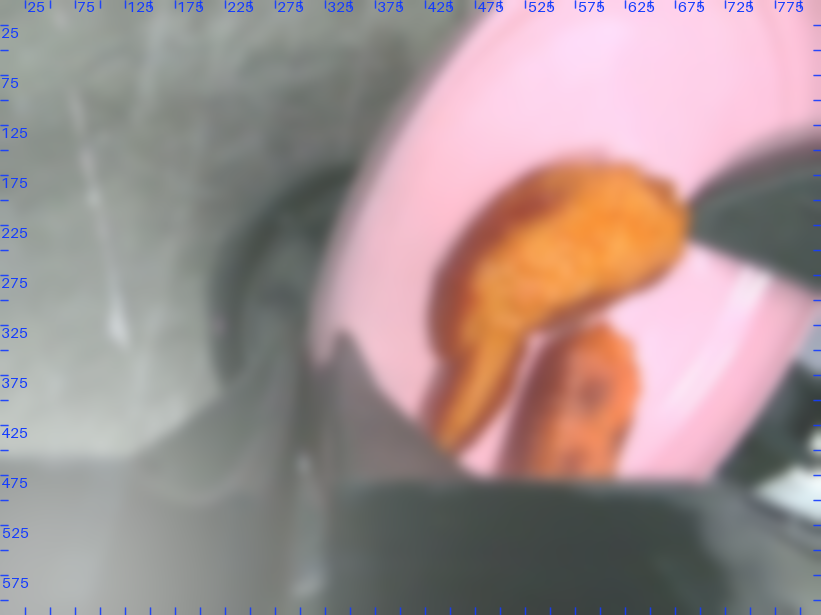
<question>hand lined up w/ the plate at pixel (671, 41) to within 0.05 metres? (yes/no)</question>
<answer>No.</answer>
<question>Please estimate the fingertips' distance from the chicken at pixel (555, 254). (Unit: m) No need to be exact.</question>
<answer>0.06</answer>
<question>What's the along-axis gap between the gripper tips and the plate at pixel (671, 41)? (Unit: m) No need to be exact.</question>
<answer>0.07</answer>
